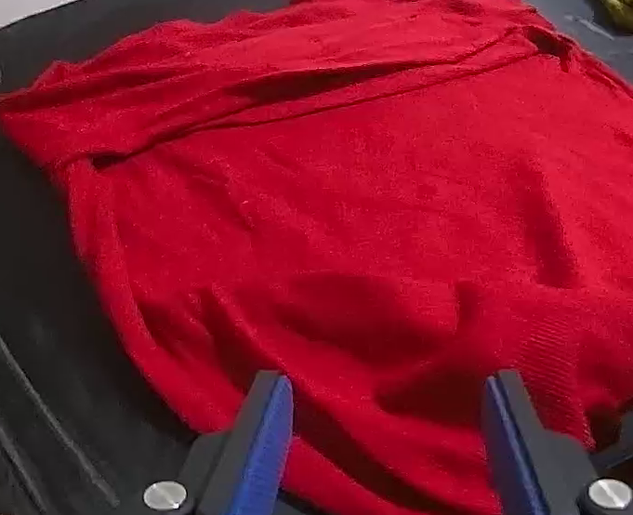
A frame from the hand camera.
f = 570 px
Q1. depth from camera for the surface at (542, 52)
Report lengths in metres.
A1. 0.483

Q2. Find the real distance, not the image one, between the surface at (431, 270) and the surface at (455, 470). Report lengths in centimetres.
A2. 11.4

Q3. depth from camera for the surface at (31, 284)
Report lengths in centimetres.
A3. 31.3

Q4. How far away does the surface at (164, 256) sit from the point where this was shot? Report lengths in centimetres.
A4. 31.2

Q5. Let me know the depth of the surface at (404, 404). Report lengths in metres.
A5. 0.234

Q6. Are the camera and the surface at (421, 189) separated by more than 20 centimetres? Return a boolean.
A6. True

